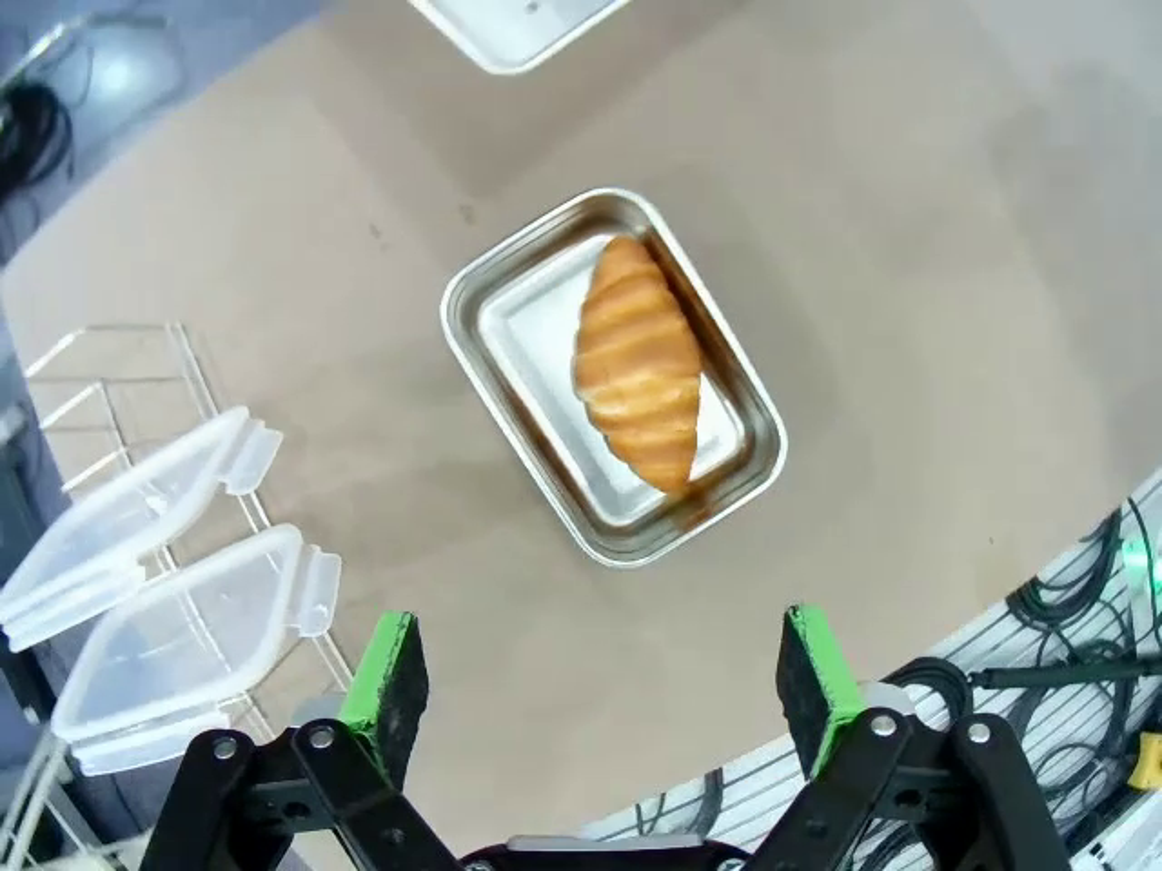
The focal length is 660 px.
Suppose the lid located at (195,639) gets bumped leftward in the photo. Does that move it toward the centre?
no

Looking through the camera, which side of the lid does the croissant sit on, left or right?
right

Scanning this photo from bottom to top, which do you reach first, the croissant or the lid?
the lid

